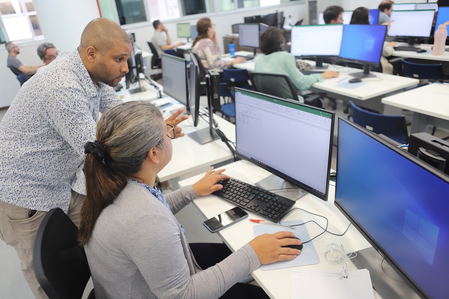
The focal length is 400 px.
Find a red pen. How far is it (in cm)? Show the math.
Pixel: (269, 223)
Edges: (249, 219), (294, 227)
Span in the image = √((294 − 249)² + (227 − 219)²) = 46 px
True span ≈ 16.1 cm
Depth = focal length × true span / span in the image = 400 × 16.1 / 46 = 140.0 cm
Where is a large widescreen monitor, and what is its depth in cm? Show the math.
Pixel: (285, 139)
Edges: (235, 97), (329, 173)
Span in the image = √((329 − 235)² + (173 − 97)²) = 121 px
True span ≈ 44.1 cm
Depth = focal length × true span / span in the image = 400 × 44.1 / 121 = 145.8 cm
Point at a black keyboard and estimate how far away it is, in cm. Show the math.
Pixel: (255, 199)
Edges: (218, 182), (287, 210)
Span in the image = √((287 − 218)² + (210 − 182)²) = 74 px
True span ≈ 28.4 cm
Depth = focal length × true span / span in the image = 400 × 28.4 / 74 = 153.5 cm
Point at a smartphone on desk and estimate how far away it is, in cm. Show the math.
Pixel: (225, 219)
Edges: (205, 227), (245, 211)
Span in the image = √((245 − 205)² + (227 − 211)²) = 43 px
True span ≈ 15.5 cm
Depth = focal length × true span / span in the image = 400 × 15.5 / 43 = 144.2 cm
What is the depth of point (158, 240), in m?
1.100
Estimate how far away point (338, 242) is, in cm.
131.3
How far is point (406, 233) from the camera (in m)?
1.023
